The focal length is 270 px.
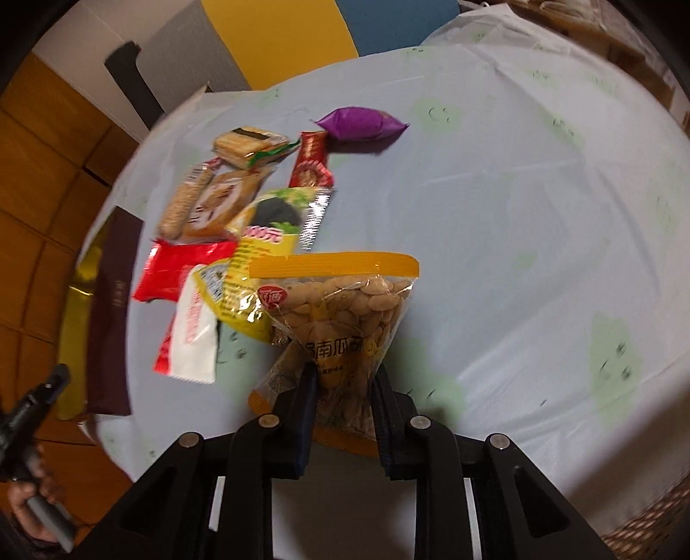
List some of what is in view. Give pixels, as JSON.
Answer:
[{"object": "orange top band", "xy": [340, 266]}]

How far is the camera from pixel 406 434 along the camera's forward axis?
73mm

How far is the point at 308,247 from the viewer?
0.537 ft

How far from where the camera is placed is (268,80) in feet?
2.053

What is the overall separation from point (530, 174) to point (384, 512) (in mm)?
222

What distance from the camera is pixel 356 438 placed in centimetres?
10.9

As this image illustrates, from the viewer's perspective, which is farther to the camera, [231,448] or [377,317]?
[377,317]

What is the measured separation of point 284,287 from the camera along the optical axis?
0.100m

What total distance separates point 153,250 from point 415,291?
24.2 centimetres

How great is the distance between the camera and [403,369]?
0.405 feet

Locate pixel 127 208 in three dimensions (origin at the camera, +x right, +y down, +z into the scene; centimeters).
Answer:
(-39.8, -17.3, 34.9)

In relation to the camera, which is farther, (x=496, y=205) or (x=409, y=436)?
(x=496, y=205)

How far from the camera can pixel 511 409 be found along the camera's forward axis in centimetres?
9.8

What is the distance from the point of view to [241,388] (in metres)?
0.150

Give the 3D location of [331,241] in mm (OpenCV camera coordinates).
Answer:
(-6, -37, 162)

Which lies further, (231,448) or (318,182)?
(318,182)

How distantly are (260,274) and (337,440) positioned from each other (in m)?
0.082

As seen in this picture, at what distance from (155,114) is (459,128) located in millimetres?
1252
